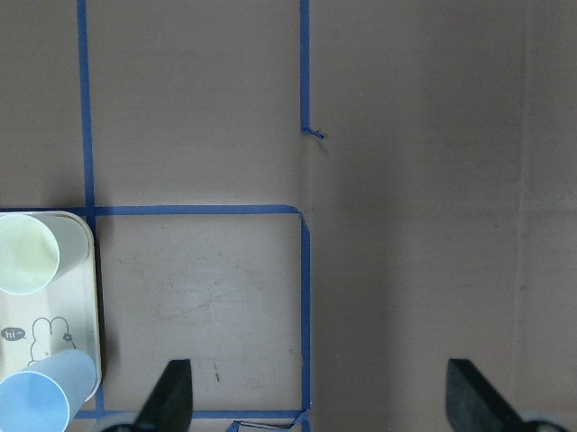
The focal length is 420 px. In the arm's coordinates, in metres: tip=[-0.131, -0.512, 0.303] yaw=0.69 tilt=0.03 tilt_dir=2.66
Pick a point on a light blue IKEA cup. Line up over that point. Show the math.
Light blue IKEA cup: pixel (42, 396)
Spot straight below the gripper: (305, 247)
Error right in the picture ≈ -0.287 m
Error up in the picture ≈ -0.156 m
Picture right, in the arm's axes = (cos(yaw), sin(yaw)) = (cos(0.69), sin(0.69)) = (0.771, 0.637)
Picture up, in the arm's axes = (-sin(yaw), cos(yaw)) = (-0.637, 0.771)
Move = error right · picture right + error up · picture up = -0.287 · (0.771, 0.637) + (-0.156) · (-0.637, 0.771) = (-0.122, -0.303) m
Goal = tip + move = (-0.131, -0.512) + (-0.122, -0.303) = (-0.253, -0.815) m
Distance to move = √((-0.122)² + (-0.303)²) = 0.327 m
Lined up already (within 0.02 m)? 0.327 ≥ 0.02, so no
